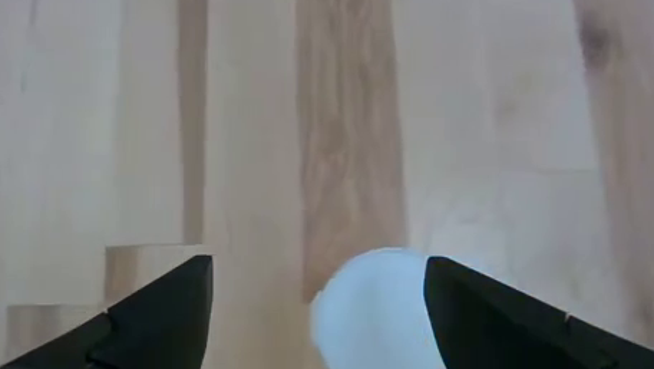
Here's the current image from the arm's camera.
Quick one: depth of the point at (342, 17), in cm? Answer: 23.2
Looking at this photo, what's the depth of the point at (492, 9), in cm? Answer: 23.8
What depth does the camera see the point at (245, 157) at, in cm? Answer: 21.3
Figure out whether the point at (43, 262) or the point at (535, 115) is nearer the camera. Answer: point at (43, 262)
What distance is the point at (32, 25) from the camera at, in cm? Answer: 22.2
